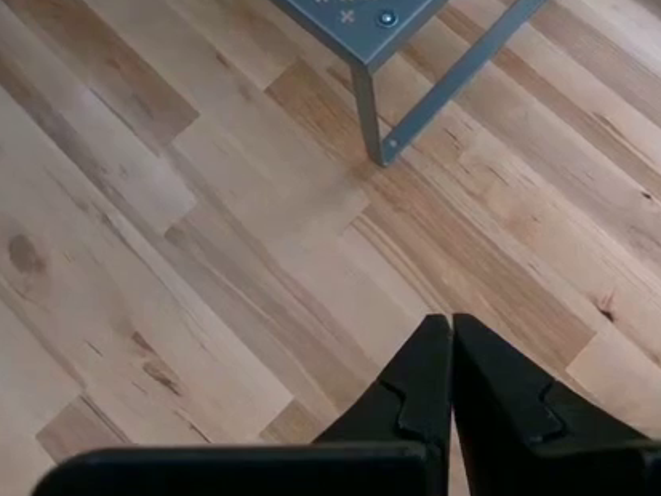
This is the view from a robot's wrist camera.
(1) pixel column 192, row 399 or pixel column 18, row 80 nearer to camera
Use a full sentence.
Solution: Of pixel column 192, row 399 and pixel column 18, row 80, the shallower in depth is pixel column 192, row 399.
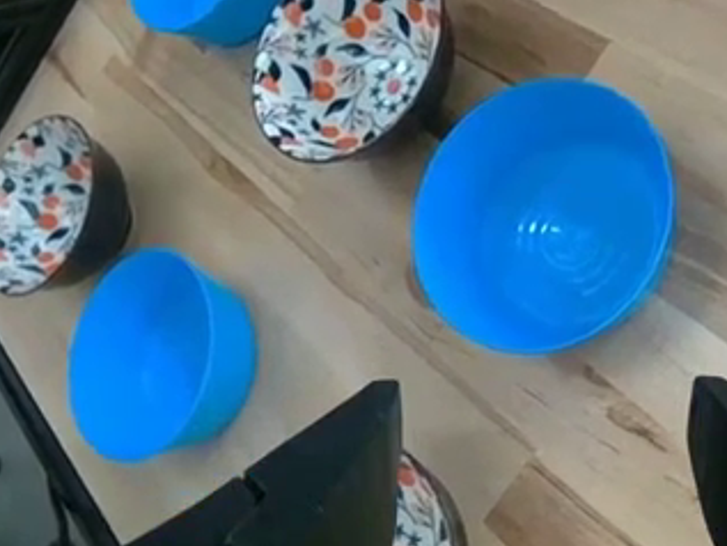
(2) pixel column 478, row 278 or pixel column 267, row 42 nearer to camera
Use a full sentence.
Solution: Of pixel column 478, row 278 and pixel column 267, row 42, the shallower in depth is pixel column 478, row 278.
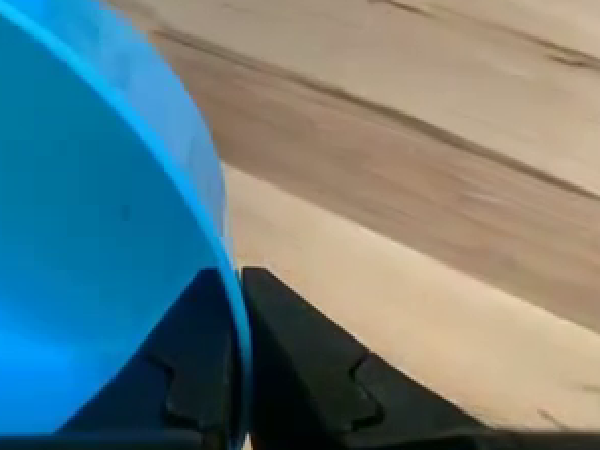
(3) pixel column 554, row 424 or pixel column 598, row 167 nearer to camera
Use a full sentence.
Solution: Of pixel column 554, row 424 and pixel column 598, row 167, the shallower in depth is pixel column 598, row 167.
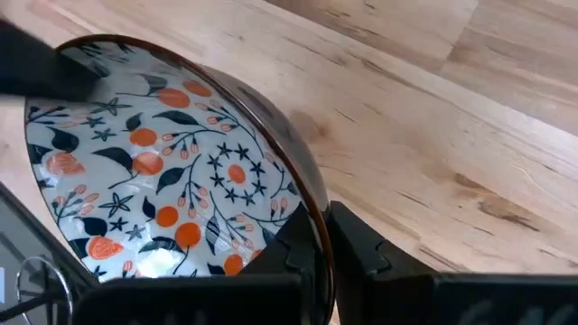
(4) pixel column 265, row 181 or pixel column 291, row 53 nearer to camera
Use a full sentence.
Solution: Of pixel column 265, row 181 and pixel column 291, row 53, the shallower in depth is pixel column 265, row 181.
